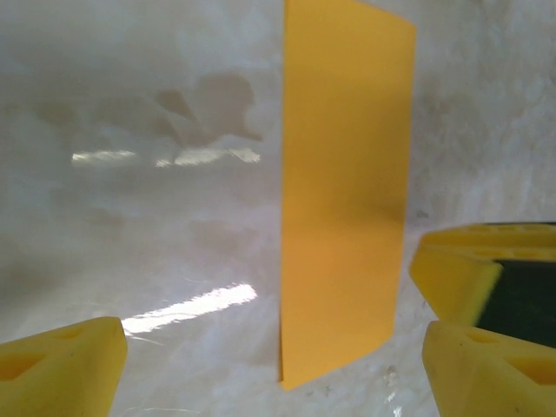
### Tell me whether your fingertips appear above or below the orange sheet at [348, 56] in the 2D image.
The fingertips appear below the orange sheet at [348, 56] in the 2D image.

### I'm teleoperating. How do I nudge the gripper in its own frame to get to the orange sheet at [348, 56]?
The orange sheet is 36 mm right, 67 mm up and 116 mm forward.

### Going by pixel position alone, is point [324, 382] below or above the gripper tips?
In the picture, point [324, 382] is below the gripper tips.

